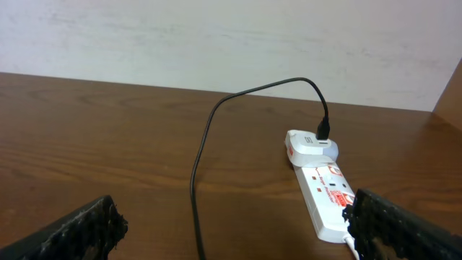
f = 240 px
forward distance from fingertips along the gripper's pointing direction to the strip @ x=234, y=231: 12 cm
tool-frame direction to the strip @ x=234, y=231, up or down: down
